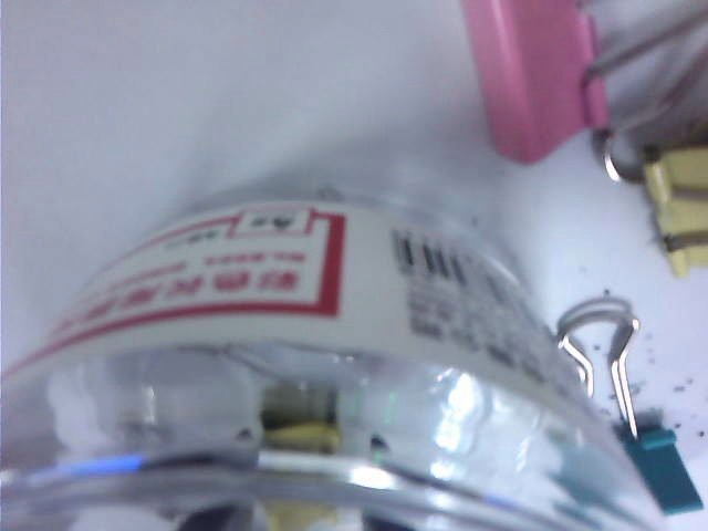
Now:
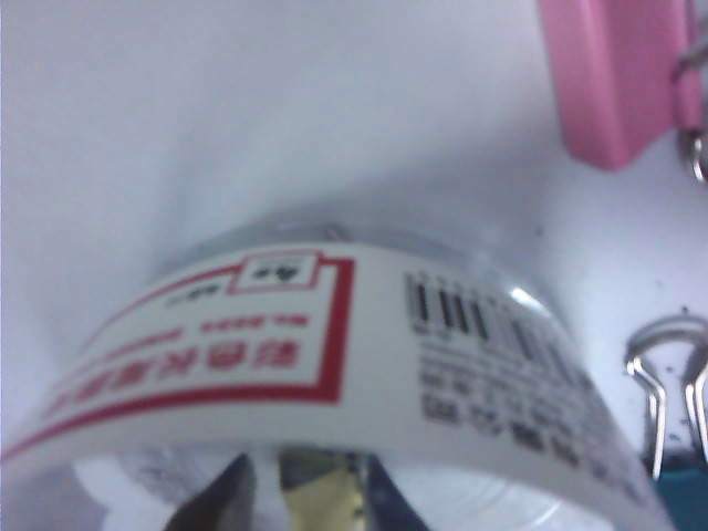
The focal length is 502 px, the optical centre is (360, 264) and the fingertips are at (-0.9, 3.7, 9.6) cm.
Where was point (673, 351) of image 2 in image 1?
[599, 330]
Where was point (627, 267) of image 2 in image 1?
[555, 252]
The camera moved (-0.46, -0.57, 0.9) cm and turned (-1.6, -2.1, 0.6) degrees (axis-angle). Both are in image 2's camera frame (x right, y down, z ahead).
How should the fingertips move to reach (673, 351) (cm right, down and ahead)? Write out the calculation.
Same point in image 1: (599, 330)
Lens distortion: small
Without the rotation = (599, 330) rotated by (1.6, 2.1, -0.6) degrees = (622, 314)
Parallax in x = 622 - 673 = -51 px
Pixels from centre = 622 - 360 = 262 px
Depth = (focal length * move right - pixels from centre * move ahead) / parallax = (502 * (-0.46) - 262 * 0.9) / (-51) = (-230.92 - 235.8) / (-51) = -466.72 / (-51) = 9.2 cm
Right of the camera = (x - centre x) * depth / focal length = (673 - 360) * 9.2 / 502 = 5.7 cm
Down from the camera = (y - centre y) * depth / focal length = (351 - 264) * 9.2 / 502 = 1.6 cm
From the fingertips = (right, down, depth) - fingertips = (5.7, 1.6, 9.2) - (-0.9, 3.7, 9.6) = (6.6, -2.1, -0.4) cm
If I closed now, would that point be between the fingertips? no
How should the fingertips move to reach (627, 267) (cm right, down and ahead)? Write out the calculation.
Same point in image 1: (555, 252)
Lens distortion: small
Without the rotation = (555, 252) rotated by (1.6, 2.1, -0.6) degrees = (577, 235)
Parallax in x = 577 - 627 = -50 px
Pixels from centre = 577 - 360 = 217 px
Depth = (focal length * move right - pixels from centre * move ahead) / parallax = (502 * (-0.46) - 217 * 0.9) / (-50) = (-230.92 - 195.3) / (-50) = -426.22 / (-50) = 8.5 cm
Right of the camera = (x - centre x) * depth / focal length = (627 - 360) * 8.5 / 502 = 4.5 cm
Down from the camera = (y - centre y) * depth / focal length = (267 - 264) * 8.5 / 502 = 0.1 cm
From the fingertips = (right, down, depth) - fingertips = (4.5, 0.1, 8.5) - (-0.9, 3.7, 9.6) = (5.4, -3.6, -1.1) cm
If I closed now, would that point be between the fingertips? no
